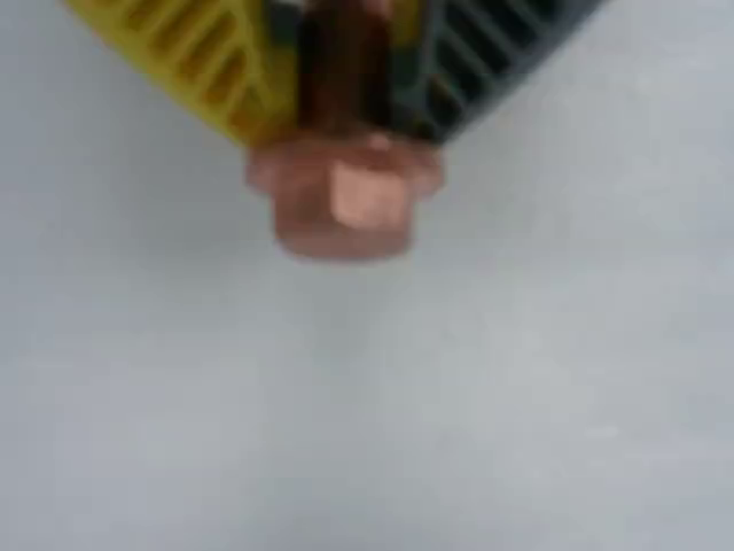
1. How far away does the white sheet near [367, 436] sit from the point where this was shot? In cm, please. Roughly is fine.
16
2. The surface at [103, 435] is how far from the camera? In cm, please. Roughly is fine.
17
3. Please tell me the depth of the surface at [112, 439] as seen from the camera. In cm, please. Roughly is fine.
17
